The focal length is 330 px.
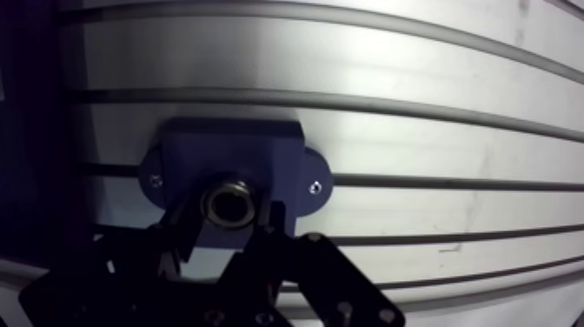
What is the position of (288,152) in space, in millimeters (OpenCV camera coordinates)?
(0, -10, 170)

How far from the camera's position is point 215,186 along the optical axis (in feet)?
0.555

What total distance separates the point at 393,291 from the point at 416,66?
188 mm

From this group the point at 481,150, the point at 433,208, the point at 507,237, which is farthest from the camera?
the point at 507,237

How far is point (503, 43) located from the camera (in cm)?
17.3

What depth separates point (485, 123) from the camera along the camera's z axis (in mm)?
202

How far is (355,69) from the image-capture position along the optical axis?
0.177 m

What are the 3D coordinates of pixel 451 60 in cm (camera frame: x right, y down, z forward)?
(9.9, -6.8, 17.6)

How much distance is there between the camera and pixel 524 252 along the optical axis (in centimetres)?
26.2

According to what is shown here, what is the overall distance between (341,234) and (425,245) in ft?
0.240

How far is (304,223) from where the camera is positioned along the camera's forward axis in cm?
22.4

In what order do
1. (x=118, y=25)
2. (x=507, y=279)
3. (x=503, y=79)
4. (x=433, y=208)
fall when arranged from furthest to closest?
(x=507, y=279) → (x=433, y=208) → (x=503, y=79) → (x=118, y=25)

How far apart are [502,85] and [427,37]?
68 millimetres

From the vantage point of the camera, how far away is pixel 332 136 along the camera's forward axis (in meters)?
0.196

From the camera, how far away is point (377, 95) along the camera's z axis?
7.27 inches

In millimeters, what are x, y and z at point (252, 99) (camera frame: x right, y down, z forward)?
(-21, -42, 186)

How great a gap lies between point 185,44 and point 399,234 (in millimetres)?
192

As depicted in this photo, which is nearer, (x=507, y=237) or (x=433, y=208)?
(x=433, y=208)

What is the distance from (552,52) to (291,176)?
0.687ft

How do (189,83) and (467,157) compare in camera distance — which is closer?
(189,83)

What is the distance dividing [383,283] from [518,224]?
0.443 feet

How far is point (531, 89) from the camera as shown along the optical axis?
186 mm

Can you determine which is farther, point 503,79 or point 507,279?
point 507,279
